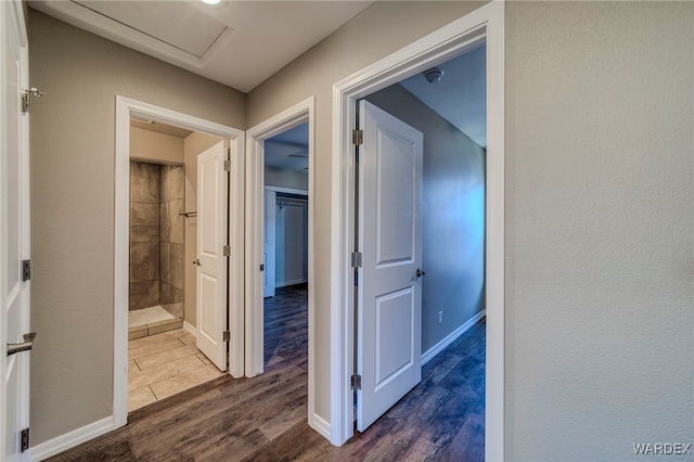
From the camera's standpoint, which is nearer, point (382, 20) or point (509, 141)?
point (509, 141)

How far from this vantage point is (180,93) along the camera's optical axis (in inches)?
80.5

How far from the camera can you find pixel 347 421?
165cm

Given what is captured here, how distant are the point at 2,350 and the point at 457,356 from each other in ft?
10.1

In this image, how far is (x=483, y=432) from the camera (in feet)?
5.72

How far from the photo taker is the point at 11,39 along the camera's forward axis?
3.07ft

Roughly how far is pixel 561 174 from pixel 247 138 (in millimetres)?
2224

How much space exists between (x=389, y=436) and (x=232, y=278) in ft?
5.48

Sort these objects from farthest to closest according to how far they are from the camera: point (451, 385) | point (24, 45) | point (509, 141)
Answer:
point (451, 385) → point (24, 45) → point (509, 141)

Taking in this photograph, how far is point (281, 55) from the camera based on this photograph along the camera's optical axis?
1.88m

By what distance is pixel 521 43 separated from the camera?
100cm

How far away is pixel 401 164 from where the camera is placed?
199 centimetres

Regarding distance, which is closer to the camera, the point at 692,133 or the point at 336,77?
the point at 692,133

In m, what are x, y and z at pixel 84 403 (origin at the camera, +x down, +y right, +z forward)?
(1.05, -1.60, 1.65)

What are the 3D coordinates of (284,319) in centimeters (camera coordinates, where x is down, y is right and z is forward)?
(130, -92, 400)

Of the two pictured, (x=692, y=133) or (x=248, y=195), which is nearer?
(x=692, y=133)

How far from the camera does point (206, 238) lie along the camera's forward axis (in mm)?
2664

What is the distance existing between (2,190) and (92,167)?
116 cm

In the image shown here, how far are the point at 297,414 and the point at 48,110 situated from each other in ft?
7.91

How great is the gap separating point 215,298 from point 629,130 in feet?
9.30

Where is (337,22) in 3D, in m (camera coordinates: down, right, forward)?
(-1.22, -0.05, 1.58)

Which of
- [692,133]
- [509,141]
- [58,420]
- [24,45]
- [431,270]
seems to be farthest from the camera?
[431,270]

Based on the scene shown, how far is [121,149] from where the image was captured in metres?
1.78
